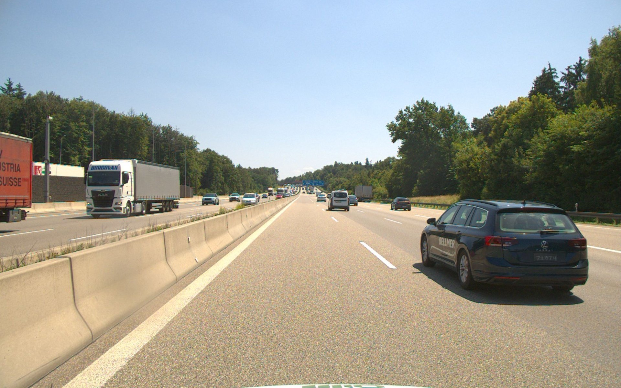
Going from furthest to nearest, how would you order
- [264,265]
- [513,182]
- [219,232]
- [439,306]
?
1. [513,182]
2. [219,232]
3. [264,265]
4. [439,306]

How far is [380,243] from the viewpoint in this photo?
1606cm

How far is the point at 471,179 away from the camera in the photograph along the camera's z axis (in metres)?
76.6

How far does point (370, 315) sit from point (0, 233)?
20.7 m

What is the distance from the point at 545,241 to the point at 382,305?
88.5 inches

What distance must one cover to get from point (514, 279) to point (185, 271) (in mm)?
5488

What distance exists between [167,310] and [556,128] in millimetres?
47648

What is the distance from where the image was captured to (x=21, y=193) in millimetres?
22849

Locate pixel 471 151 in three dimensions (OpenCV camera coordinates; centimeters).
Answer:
(2283, -556, 7653)

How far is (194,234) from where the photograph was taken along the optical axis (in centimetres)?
1105

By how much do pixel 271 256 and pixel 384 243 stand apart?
192 inches

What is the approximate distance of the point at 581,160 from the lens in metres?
44.9

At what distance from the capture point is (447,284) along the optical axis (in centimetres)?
900

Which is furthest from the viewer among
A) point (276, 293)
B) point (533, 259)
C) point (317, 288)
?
point (317, 288)

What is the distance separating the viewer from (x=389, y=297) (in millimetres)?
7657

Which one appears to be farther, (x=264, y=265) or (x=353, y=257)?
(x=353, y=257)

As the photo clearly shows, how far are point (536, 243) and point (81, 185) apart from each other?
64421 mm

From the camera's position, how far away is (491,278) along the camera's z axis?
7.59 meters

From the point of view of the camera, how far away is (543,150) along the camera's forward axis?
49550 millimetres

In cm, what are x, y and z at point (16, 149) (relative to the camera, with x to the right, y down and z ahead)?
(-1289, -172, 2254)

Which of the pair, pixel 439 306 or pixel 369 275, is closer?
pixel 439 306

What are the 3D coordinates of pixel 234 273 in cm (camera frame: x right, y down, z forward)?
(-150, 146, 969)

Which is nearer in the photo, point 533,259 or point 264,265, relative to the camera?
point 533,259
